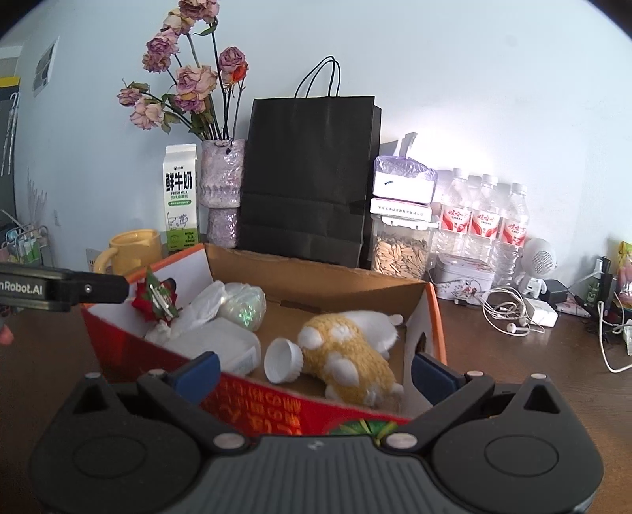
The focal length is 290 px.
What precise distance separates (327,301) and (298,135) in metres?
0.324

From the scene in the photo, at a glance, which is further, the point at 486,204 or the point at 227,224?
the point at 227,224

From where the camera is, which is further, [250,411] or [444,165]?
[444,165]

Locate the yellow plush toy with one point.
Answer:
(347, 356)

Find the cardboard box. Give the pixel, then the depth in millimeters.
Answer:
(316,285), 393 millimeters

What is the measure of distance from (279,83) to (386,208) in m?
0.411

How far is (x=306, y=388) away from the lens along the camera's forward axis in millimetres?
268

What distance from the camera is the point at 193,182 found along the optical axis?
558 millimetres

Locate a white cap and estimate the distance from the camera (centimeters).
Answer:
(283, 359), 26.1 centimeters

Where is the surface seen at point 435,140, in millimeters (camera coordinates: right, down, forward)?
(240, -292, 508)

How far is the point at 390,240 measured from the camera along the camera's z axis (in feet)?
1.640

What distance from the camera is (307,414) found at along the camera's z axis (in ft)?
0.561

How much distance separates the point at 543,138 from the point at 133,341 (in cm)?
74.3

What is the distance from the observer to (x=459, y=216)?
0.503 metres

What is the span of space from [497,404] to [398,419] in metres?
0.088

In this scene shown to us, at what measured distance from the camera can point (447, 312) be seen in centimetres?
43.7

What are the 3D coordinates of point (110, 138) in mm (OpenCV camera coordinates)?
(-771, -545, 791)

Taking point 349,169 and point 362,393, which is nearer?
point 362,393

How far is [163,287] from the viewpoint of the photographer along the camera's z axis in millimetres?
306

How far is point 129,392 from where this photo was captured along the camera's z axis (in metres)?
0.073
